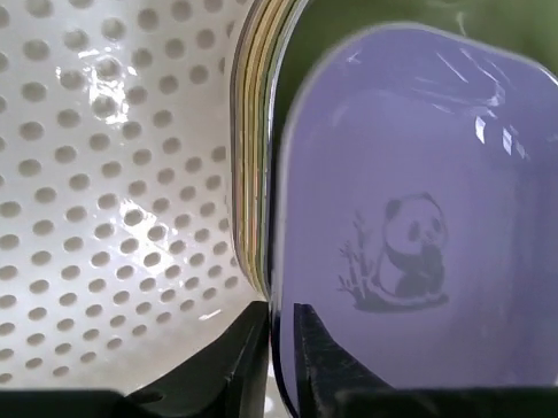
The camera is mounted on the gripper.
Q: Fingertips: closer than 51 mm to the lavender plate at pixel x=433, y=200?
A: no
